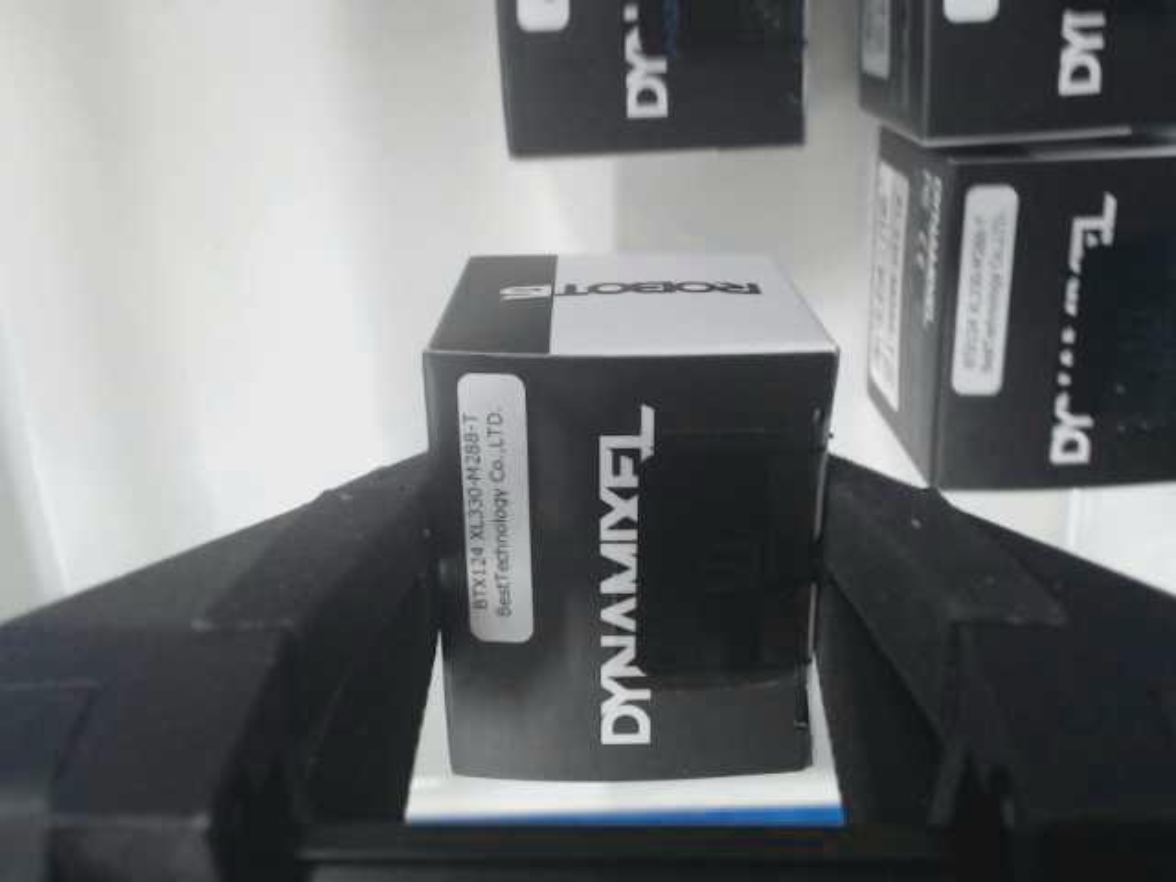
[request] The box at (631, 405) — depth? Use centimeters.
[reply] Close to 13.2cm.
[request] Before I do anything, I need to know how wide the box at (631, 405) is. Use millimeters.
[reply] About 45mm, judging by the image.
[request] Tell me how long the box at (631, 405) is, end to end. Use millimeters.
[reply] Probably 69mm.
